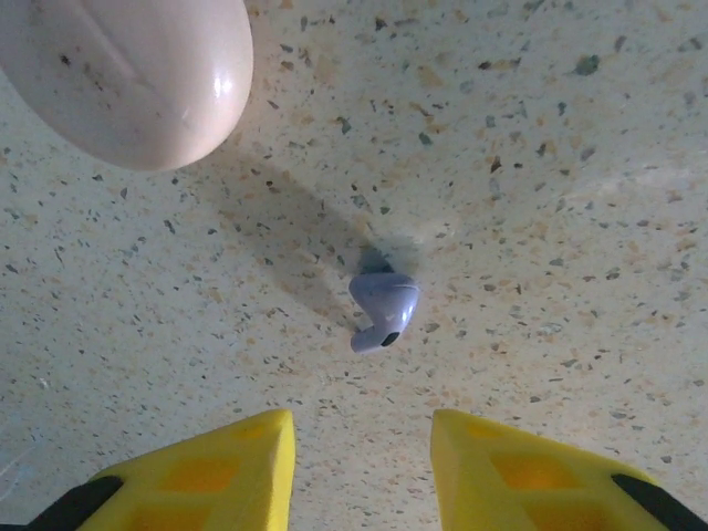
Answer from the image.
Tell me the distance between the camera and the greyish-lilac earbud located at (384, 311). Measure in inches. about 4.2 inches
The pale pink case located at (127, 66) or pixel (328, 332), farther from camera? pixel (328, 332)
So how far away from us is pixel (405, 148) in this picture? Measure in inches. about 3.6 inches
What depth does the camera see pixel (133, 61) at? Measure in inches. about 2.8 inches
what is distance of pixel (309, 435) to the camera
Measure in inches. about 6.6 inches
